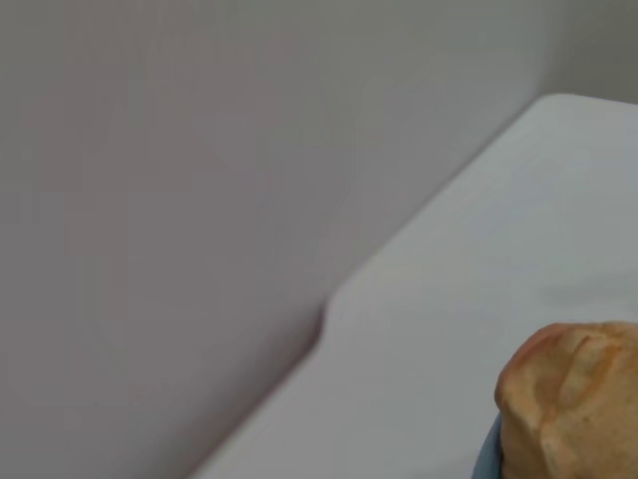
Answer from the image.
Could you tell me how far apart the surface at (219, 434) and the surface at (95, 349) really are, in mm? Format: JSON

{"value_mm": 125}

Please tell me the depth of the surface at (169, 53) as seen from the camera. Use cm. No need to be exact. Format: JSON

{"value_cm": 29}

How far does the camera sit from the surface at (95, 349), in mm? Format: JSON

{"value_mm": 304}

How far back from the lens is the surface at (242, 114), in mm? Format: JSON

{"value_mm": 334}

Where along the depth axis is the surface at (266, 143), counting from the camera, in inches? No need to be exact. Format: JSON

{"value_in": 14}

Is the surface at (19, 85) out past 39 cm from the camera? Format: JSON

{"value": false}

